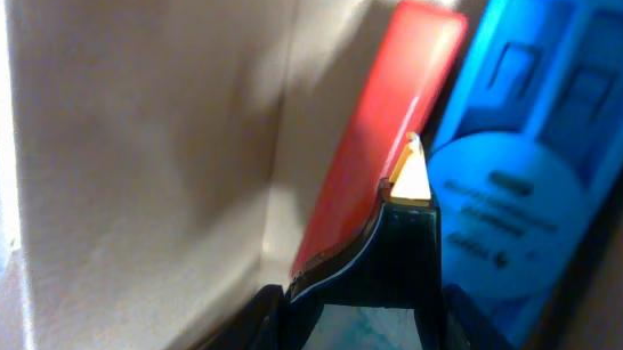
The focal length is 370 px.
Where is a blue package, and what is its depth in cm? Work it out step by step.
Position in the image: (577, 48)
Opposite edges: (451, 98), (613, 182)
Size in the image = √((613 − 451)² + (182 − 98)²) = 182 px
Real size ≈ 5.0 cm
Distance = focal length × real size ÷ size in the image = 370 × 5.0 ÷ 182 = 10.2 cm
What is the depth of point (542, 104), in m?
0.103
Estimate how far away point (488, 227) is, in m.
0.114
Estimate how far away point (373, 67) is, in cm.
10.9
